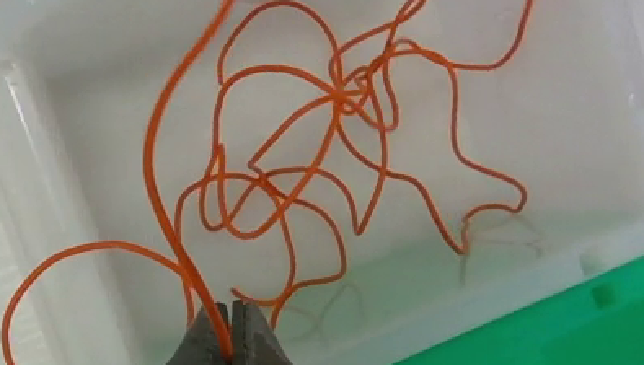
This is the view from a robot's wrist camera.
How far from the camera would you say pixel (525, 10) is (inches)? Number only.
10.6
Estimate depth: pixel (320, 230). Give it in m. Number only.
0.254
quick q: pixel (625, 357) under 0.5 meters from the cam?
yes
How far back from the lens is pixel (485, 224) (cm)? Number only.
27.6
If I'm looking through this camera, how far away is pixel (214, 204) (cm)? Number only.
24.2
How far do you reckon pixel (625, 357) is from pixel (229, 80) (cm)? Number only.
15.3
